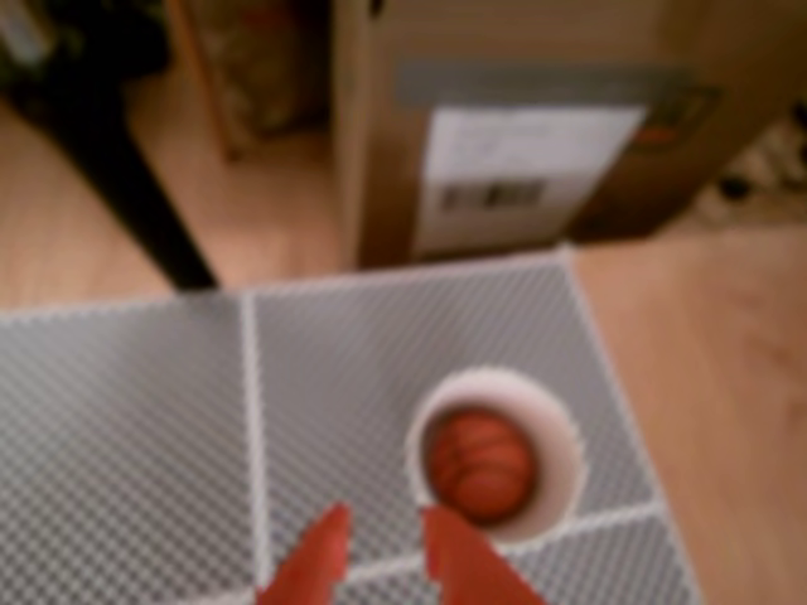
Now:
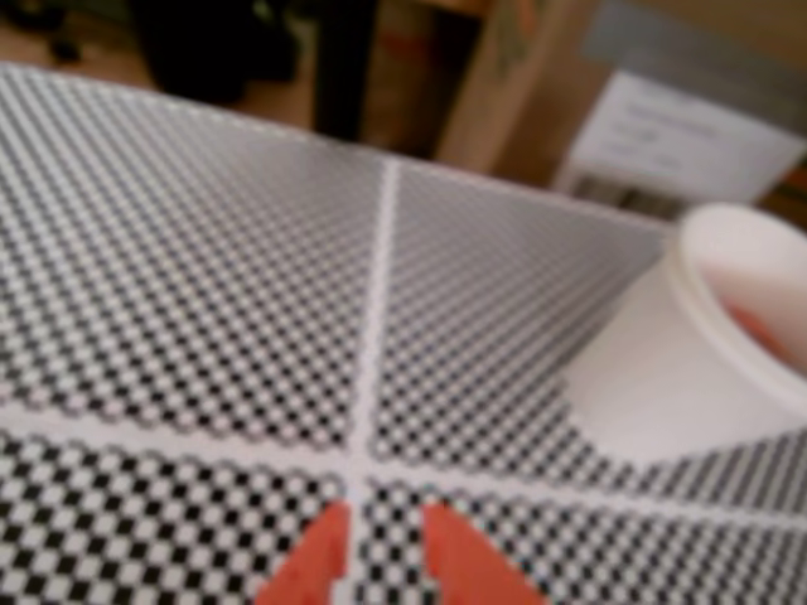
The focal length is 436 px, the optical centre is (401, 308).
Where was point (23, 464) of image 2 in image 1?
out of view
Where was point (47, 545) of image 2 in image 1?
out of view
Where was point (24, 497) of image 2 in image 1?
out of view
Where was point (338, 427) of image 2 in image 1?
[246, 557]
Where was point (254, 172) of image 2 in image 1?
[131, 360]
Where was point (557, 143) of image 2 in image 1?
[410, 173]
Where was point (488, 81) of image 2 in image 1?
[342, 98]
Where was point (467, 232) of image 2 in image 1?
[322, 343]
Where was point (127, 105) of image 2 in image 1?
[12, 336]
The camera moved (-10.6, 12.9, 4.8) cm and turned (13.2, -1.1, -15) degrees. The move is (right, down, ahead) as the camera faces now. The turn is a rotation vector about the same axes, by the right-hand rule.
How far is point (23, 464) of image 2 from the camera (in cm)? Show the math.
In image 1: out of view, so can't triangulate
Estimated depth: about 14.7 cm
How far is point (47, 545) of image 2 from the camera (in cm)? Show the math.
In image 1: out of view, so can't triangulate
Estimated depth: about 13.7 cm
